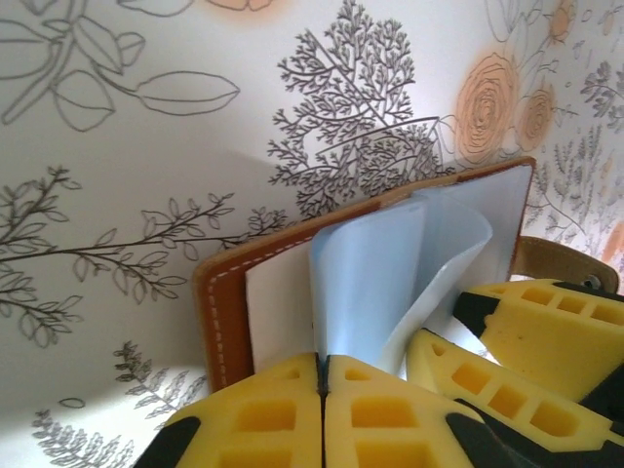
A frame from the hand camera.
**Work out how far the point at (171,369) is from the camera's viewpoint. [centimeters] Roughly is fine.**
about 9 cm

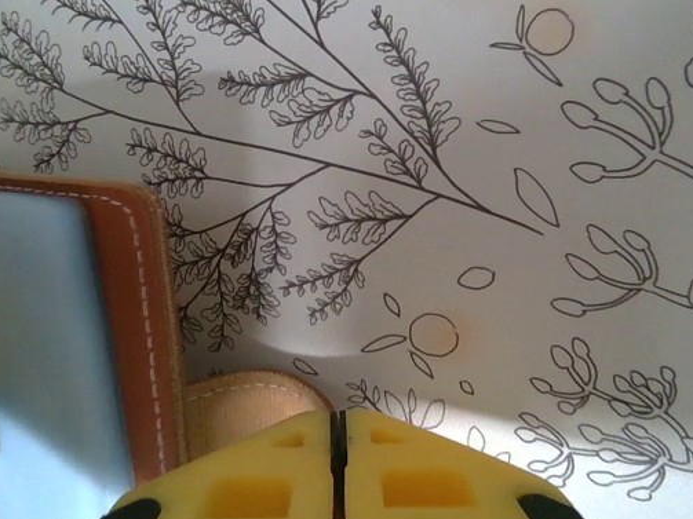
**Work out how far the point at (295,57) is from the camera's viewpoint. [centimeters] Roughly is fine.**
about 9 cm

